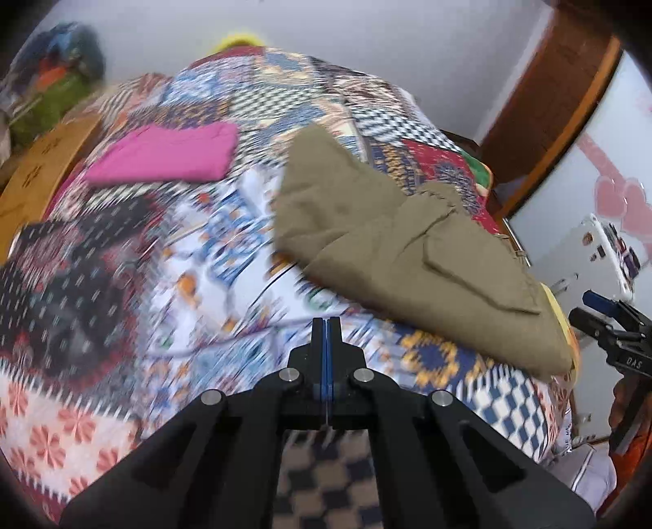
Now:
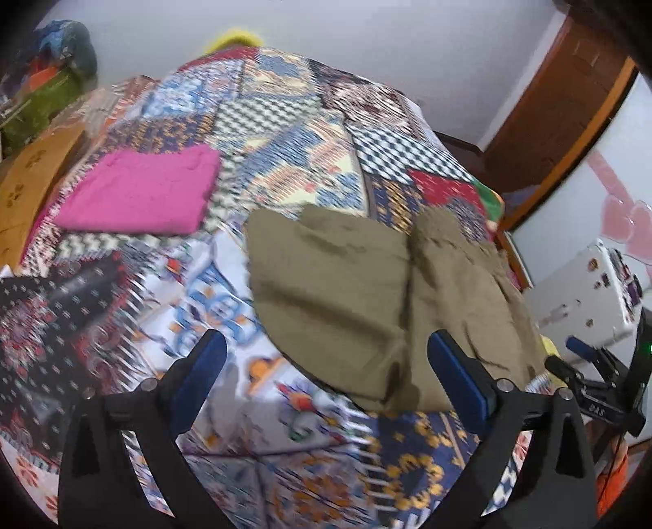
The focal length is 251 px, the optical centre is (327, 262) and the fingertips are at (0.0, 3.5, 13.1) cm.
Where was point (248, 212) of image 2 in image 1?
[267, 161]
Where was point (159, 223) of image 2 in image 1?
[188, 172]
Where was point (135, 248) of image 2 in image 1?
[165, 190]
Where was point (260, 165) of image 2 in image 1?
[275, 132]
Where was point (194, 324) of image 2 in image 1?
[221, 237]
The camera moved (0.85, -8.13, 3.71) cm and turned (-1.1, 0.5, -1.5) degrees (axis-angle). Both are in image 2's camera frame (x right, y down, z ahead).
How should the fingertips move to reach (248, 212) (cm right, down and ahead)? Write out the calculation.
Match in image 1: (267, 161)
Lens distortion: too large to triangulate
Depth by eye ≈ 23.6 cm
Right of the camera ≈ -7.8 cm
Down from the camera ≈ -4.9 cm
Offset = (right, down, depth) − fingertips = (-7.8, -4.9, 23.6) − (0.0, 3.5, 13.1) = (-7.8, -8.4, 10.5) cm
If I closed now, would that point be between the fingertips? no
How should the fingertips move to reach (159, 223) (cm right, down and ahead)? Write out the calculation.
Match in image 1: (188, 172)
Lens distortion: too large to triangulate
Depth by eye ≈ 22.5 cm
Right of the camera ≈ -18.2 cm
Down from the camera ≈ -4.2 cm
Offset = (right, down, depth) − fingertips = (-18.2, -4.2, 22.5) − (0.0, 3.5, 13.1) = (-18.2, -7.7, 9.4) cm
If I closed now, would that point be between the fingertips? no
